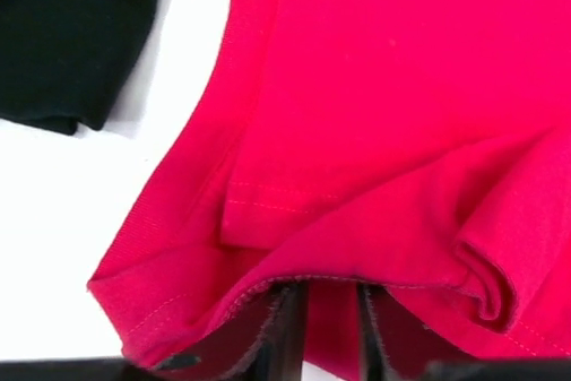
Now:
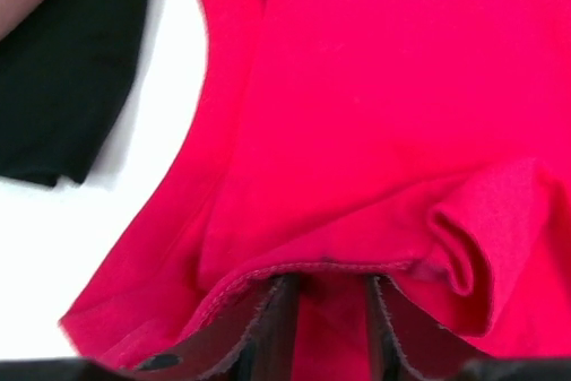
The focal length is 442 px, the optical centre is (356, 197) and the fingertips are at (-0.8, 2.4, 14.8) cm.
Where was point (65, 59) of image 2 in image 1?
out of view
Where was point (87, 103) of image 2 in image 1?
[104, 42]
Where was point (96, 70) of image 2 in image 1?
[113, 5]
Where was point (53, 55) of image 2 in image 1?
out of view
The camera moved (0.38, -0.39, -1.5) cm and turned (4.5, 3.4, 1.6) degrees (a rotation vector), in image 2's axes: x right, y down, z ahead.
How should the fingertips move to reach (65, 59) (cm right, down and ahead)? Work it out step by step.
In image 1: out of view, so can't triangulate
Depth ≈ 15.6 cm
Right of the camera = (x - centre x) * depth / focal length = (65 - 356) * 15.6 / 442 = -10.3 cm
Down from the camera = (y - centre y) * depth / focal length = (59 - 197) * 15.6 / 442 = -4.9 cm
Offset = (right, down, depth) - fingertips = (-10.3, -4.9, 15.6) - (-0.8, 2.4, 14.8) = (-9.5, -7.3, 0.8) cm
Between the fingers? no
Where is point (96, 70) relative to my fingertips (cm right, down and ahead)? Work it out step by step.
In image 1: (113, 5)
Lens distortion: small
With the camera's turn undone = (113, 5) rotated by (-4.5, -3.4, -1.6) degrees = (81, 46)
Shift in y = 46 - 70 = -24 px
Pixels from centre = 46 - 197 = -151 px
Depth = (focal length * move down - pixels from centre * move ahead) / shift = (442 * (-0.39) - (-151) * (-1.5)) / (-24) = (-172.38 - 226.5) / (-24) = -398.88 / (-24) = 16.6 cm
Right of the camera = (x - centre x) * depth / focal length = (96 - 356) * 16.6 / 442 = -9.8 cm
Down from the camera = (y - centre y) * depth / focal length = (70 - 197) * 16.6 / 442 = -4.8 cm
Offset = (right, down, depth) - fingertips = (-9.8, -4.8, 16.6) - (-0.8, 2.4, 14.8) = (-9.0, -7.2, 1.8) cm
Between the fingers? no
